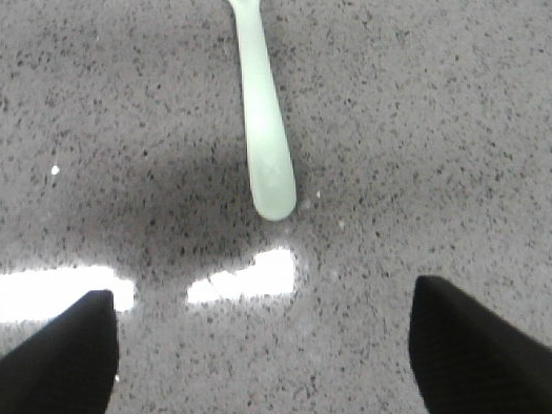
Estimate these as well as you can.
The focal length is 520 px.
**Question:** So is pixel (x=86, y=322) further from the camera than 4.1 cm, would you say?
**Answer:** yes

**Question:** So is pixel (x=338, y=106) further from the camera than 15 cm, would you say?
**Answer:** yes

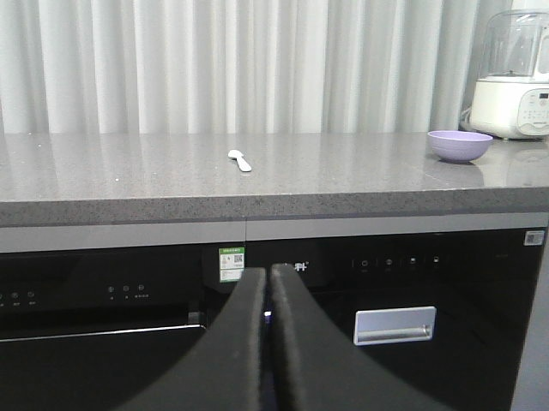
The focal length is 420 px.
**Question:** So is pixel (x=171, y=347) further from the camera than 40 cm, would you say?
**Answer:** yes

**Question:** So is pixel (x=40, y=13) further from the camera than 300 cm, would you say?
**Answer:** no

